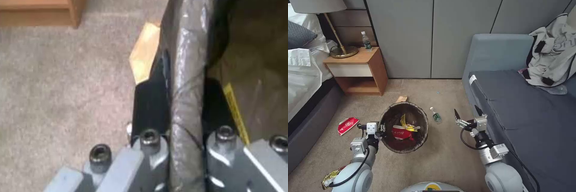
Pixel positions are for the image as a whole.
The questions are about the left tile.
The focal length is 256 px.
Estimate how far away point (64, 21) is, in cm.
81.9
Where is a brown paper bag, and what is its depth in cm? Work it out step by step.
Location: (145, 47)
Edges: (134, 81), (152, 22)
Span in the image = √((152 − 134)² + (81 − 22)²) = 62 px
True span ≈ 15.6 cm
Depth = focal length × true span ÷ span in the image = 256 × 15.6 ÷ 62 = 64.4 cm
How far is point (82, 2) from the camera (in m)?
0.863
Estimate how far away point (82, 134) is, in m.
0.598
